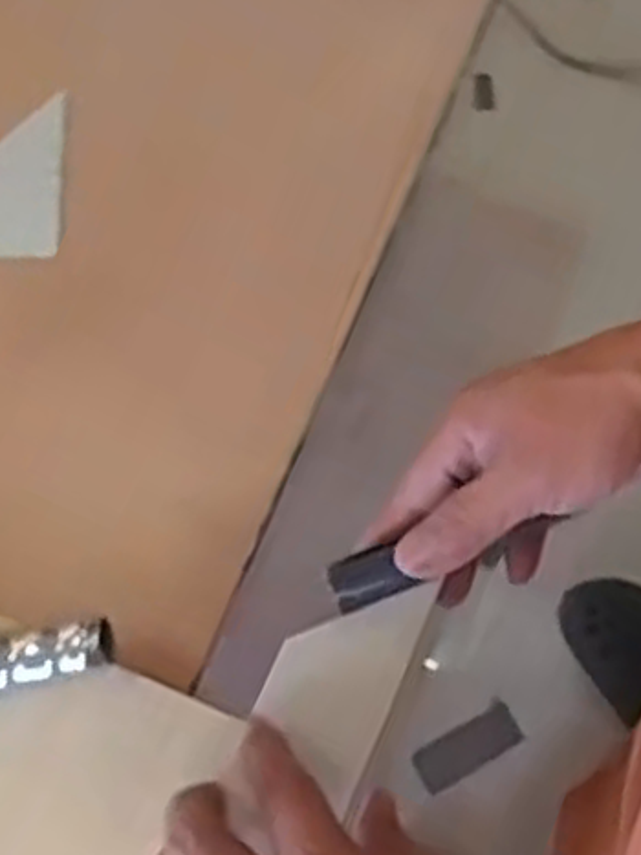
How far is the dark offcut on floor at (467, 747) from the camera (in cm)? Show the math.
Edges: (418, 778), (514, 717)
Real span ≈ 11.4 cm
Span in pixels = √((514 − 418)² + (778 − 717)²) = 114 px
Focal length ≈ 1230 px
Distance from the camera = focal length × real span / span in pixels = 1230 × 11.4 / 114 = 123.0 cm
